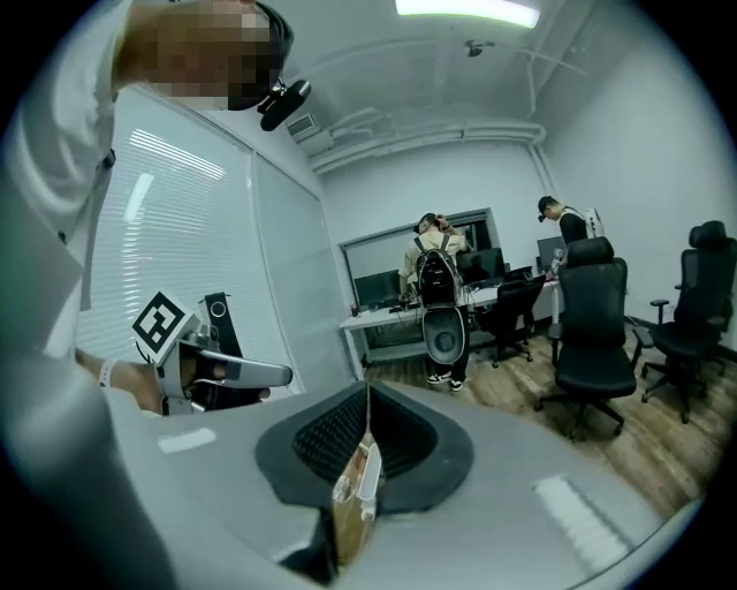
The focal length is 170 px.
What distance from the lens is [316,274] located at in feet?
5.672

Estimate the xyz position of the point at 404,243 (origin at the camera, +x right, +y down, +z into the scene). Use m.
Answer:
(0.557, -0.768, 2.408)

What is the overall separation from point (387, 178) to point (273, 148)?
1.568 metres

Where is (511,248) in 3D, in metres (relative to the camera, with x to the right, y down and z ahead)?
(2.044, -0.683, 1.970)

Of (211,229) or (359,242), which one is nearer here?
(211,229)

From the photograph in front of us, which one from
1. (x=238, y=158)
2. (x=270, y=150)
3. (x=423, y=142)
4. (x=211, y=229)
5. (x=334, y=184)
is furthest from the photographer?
(x=334, y=184)

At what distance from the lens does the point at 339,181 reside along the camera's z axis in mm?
2348

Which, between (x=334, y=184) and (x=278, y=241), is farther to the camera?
(x=334, y=184)

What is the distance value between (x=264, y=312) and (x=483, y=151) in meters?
3.458

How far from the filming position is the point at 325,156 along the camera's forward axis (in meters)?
1.936

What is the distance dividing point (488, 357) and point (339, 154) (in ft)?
10.451

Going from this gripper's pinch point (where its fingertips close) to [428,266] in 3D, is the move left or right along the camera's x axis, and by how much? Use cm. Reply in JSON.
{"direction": "right", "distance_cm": 50.0}

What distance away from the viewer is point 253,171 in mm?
1013

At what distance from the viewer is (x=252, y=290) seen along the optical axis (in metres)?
0.931

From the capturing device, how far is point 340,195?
237.0 cm

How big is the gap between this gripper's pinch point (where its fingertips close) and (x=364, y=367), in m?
2.424

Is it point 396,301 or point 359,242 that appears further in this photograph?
point 359,242

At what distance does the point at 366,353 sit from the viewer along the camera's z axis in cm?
246.7

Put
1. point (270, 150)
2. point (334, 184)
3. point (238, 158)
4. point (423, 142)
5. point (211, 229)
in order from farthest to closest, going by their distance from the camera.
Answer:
point (334, 184) > point (423, 142) > point (270, 150) > point (238, 158) > point (211, 229)

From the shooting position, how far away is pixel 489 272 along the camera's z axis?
6.185 ft

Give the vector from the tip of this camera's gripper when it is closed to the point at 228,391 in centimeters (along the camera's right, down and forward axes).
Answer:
(-15.9, 6.1, 5.5)

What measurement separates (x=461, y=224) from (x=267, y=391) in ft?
9.443

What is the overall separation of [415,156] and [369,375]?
3.154 m

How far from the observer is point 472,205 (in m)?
2.058

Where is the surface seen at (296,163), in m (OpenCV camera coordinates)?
(-0.820, -1.581, 1.670)

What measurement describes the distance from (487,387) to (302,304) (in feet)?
5.992

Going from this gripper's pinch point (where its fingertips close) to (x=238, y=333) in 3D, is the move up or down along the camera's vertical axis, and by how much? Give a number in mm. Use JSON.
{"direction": "down", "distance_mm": 138}
